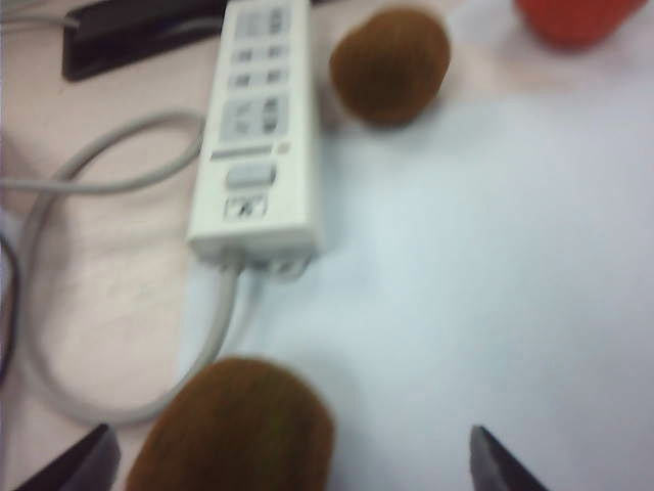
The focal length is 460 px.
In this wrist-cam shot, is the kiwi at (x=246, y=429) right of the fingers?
no
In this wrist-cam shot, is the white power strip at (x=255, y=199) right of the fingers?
no
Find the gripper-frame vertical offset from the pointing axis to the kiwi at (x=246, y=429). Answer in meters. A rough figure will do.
The gripper should go 0.03 meters down.
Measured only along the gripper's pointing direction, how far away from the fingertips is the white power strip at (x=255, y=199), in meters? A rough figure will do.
Roughly 0.12 meters.
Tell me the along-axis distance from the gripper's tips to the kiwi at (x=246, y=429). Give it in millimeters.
Around 27 millimeters forward.
